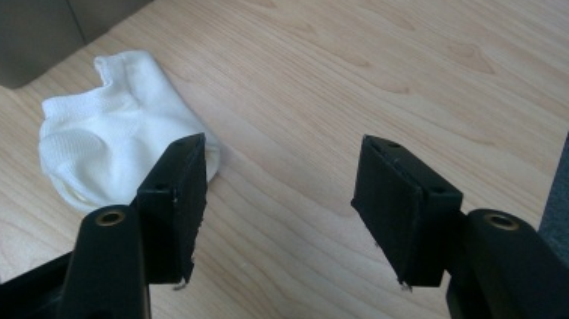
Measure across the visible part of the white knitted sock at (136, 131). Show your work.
Real size ≈ 7.9 cm
Endpoints: (59, 193), (179, 98)
Size in the image = √((179 − 59)² + (193 − 98)²) = 153 px
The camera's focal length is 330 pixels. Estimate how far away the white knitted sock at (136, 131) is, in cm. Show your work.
Depth = focal length × real size / size in the image = 330 × 7.9 / 153 = 17.0 cm
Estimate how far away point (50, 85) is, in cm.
20.0
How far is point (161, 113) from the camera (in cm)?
17.7
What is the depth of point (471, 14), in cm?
28.1
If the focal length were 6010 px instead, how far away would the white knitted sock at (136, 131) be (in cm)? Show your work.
Depth = focal length × real size / size in the image = 6010 × 7.9 / 153 = 310.3 cm
